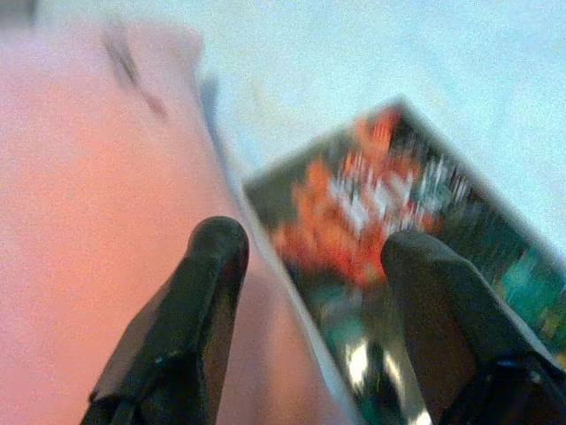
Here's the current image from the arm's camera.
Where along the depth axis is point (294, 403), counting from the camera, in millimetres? 117 mm.
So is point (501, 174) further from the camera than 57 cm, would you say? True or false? False.
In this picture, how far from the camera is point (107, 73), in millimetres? 191 mm.
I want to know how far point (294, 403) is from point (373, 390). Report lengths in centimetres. 10.1 cm.
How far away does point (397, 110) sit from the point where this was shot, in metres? 0.295 m.
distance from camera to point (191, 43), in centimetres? 25.1 cm.
